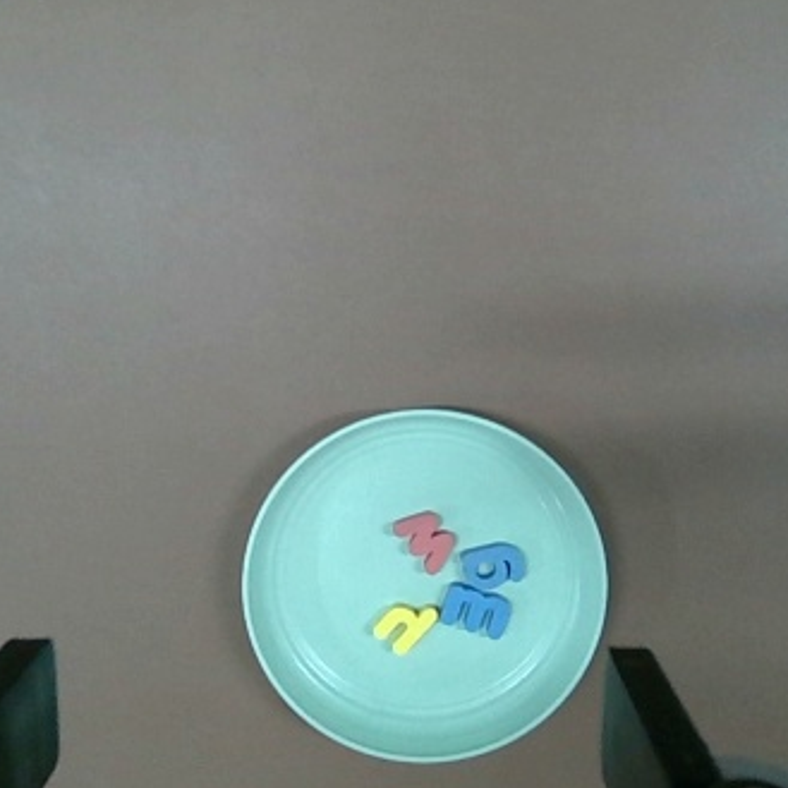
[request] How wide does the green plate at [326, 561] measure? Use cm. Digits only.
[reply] 20
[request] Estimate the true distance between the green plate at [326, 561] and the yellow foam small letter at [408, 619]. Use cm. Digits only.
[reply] 6
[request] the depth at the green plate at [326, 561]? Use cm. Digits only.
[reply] 53
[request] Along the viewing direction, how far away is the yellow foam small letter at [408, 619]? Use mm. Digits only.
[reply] 525
